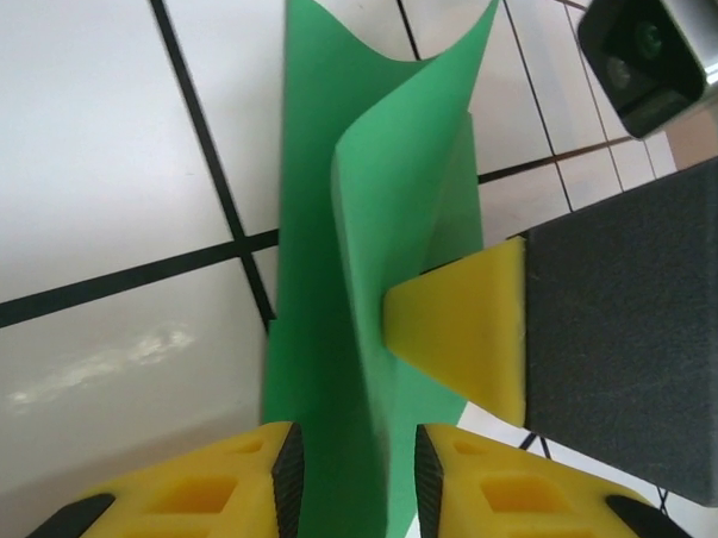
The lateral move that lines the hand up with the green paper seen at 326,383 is 0.8 cm to the left.
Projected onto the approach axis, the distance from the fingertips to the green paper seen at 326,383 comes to 2.4 cm.
